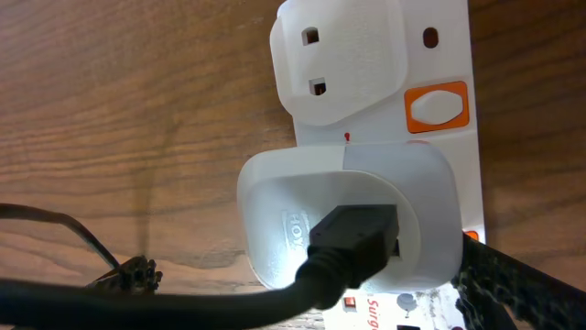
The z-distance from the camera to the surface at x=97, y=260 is 21.5 centimetres.
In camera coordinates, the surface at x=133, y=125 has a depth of 18.1 centimetres.
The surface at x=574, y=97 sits 10.6 centimetres from the camera.
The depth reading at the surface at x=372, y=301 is 11.8 centimetres.
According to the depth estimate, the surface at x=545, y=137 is 11.1 centimetres from the camera.
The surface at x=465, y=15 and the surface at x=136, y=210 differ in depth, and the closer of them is the surface at x=465, y=15.
